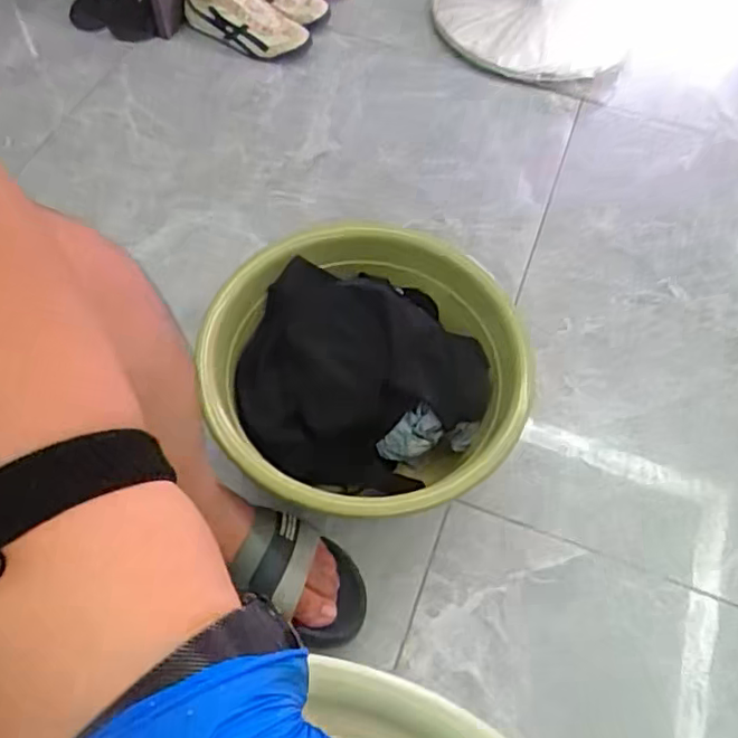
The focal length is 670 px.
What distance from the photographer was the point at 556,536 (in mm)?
824

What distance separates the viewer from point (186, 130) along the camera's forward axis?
1143 mm

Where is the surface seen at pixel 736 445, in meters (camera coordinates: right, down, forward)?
(0.487, 0.102, 0.893)

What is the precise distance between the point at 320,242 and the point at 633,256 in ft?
1.643

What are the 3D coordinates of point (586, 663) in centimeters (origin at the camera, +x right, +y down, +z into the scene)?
(24.4, 33.0, 75.4)

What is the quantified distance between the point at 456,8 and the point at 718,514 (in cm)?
100.6

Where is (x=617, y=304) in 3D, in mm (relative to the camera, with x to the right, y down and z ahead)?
(370, -96, 1000)

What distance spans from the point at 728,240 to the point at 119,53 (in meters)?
1.102

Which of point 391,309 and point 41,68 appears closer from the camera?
point 391,309

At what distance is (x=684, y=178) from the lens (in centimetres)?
110.4

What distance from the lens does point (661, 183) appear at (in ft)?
3.568

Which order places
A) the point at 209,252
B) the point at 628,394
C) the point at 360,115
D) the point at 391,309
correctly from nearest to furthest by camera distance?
the point at 391,309 → the point at 628,394 → the point at 209,252 → the point at 360,115

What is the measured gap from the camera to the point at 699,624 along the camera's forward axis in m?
0.783

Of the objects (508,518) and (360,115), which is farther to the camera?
(360,115)

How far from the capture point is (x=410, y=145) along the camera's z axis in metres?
1.117

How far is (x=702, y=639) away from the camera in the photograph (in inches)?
30.51

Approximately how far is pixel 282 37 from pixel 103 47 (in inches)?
14.07

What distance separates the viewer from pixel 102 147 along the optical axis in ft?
3.713

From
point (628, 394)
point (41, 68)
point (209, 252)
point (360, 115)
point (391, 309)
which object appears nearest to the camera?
point (391, 309)

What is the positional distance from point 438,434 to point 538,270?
35.3 centimetres

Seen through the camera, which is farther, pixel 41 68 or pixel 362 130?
pixel 41 68

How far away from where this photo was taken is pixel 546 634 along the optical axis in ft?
2.535

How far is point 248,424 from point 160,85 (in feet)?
2.473
